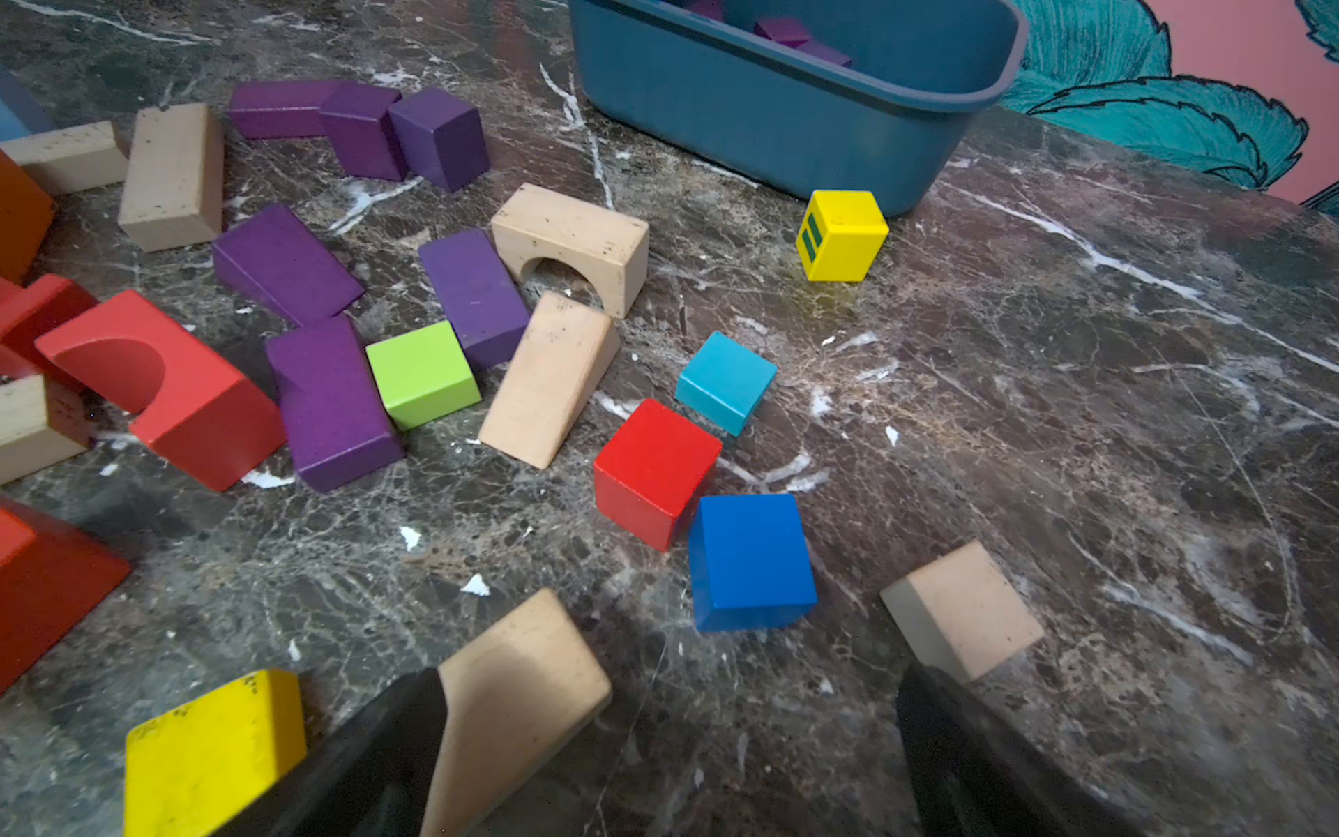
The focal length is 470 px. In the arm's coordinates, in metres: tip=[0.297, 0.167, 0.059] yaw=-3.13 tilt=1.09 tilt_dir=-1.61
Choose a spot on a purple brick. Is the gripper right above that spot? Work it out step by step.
Purple brick: pixel (272, 259)
Spot straight below the gripper: (649, 725)
Offset right in the picture ≈ -0.155 m
Offset up in the picture ≈ 0.142 m
Picture right, in the arm's axes = (cos(yaw), sin(yaw)) = (cos(-3.13), sin(-3.13)) = (-1.000, -0.012)
Picture up, in the arm's axes = (-sin(yaw), cos(yaw)) = (0.012, -1.000)
Move = offset right × picture right + offset up × picture up = -0.155 × (-1.000, -0.012) + 0.142 × (0.012, -1.000) = (0.157, -0.140) m
Goal = tip + move = (0.297, 0.167) + (0.157, -0.140) = (0.454, 0.027) m
Distance to move = √(0.157² + (-0.140)²) = 0.210 m
Lined up (within 0.02 m)? 0.210 ≥ 0.02, so no
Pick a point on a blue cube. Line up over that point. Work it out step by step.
Blue cube: pixel (727, 376)
Spot straight below the gripper: (649, 725)
Offset right in the picture ≈ 0.025 m
Offset up in the picture ≈ 0.107 m
Picture right, in the arm's axes = (cos(yaw), sin(yaw)) = (cos(-3.13), sin(-3.13)) = (-1.000, -0.012)
Picture up, in the arm's axes = (-sin(yaw), cos(yaw)) = (0.012, -1.000)
Move = offset right × picture right + offset up × picture up = 0.025 × (-1.000, -0.012) + 0.107 × (0.012, -1.000) = (-0.024, -0.107) m
Goal = tip + move = (0.297, 0.167) + (-0.024, -0.107) = (0.273, 0.060) m
Distance to move = √((-0.024)² + (-0.107)²) = 0.110 m
Lined up before the move (within 0.02 m)? 0.110 ≥ 0.02, so no
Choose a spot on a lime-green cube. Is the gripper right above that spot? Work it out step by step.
Lime-green cube: pixel (420, 367)
Spot straight below the gripper: (649, 725)
Offset right in the picture ≈ -0.088 m
Offset up in the picture ≈ 0.100 m
Picture right, in the arm's axes = (cos(yaw), sin(yaw)) = (cos(-3.13), sin(-3.13)) = (-1.000, -0.012)
Picture up, in the arm's axes = (-sin(yaw), cos(yaw)) = (0.012, -1.000)
Move = offset right × picture right + offset up × picture up = -0.088 × (-1.000, -0.012) + 0.100 × (0.012, -1.000) = (0.089, -0.099) m
Goal = tip + move = (0.297, 0.167) + (0.089, -0.099) = (0.386, 0.068) m
Distance to move = √(0.089² + (-0.099)²) = 0.133 m
Lined up (within 0.02 m)? 0.133 ≥ 0.02, so no
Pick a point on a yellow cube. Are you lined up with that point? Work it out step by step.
Yellow cube: pixel (206, 757)
Spot straight below the gripper: (649, 725)
Offset right in the picture ≈ -0.105 m
Offset up in the picture ≈ -0.010 m
Picture right, in the arm's axes = (cos(yaw), sin(yaw)) = (cos(-3.13), sin(-3.13)) = (-1.000, -0.012)
Picture up, in the arm's axes = (-sin(yaw), cos(yaw)) = (0.012, -1.000)
Move = offset right × picture right + offset up × picture up = -0.105 × (-1.000, -0.012) + (-0.010) × (0.012, -1.000) = (0.105, 0.011) m
Goal = tip + move = (0.297, 0.167) + (0.105, 0.011) = (0.402, 0.178) m
Distance to move = √(0.105² + 0.011²) = 0.106 m
Lined up (within 0.02 m)? 0.106 ≥ 0.02, so no
